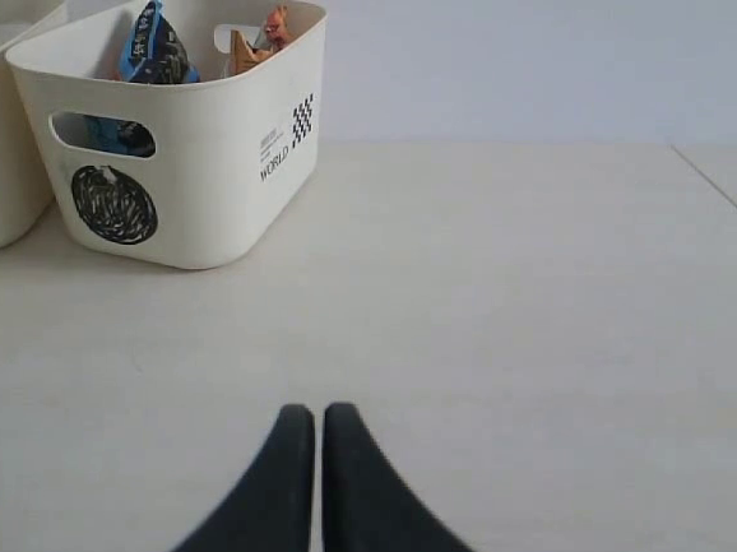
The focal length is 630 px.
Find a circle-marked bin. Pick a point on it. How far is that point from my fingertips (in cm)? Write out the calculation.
Where the fingertips would meet: at (324, 446), depth: about 12.0 cm
Circle-marked bin: at (191, 207), depth: about 42.9 cm
Forward = object depth - fingertip depth = 42.9 - 12.0 = 30.9 cm
Right of the fingertips: about -9.2 cm
Down from the fingertips: about -8.1 cm
Straight-line distance = sqrt(forward^2 + right^2 + down^2) = sqrt(30.9^2 + (-9.2)^2 + (-8.1)^2) = 33.2 cm
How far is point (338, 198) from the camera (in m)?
0.564
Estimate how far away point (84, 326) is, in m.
0.417
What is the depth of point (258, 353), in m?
0.396
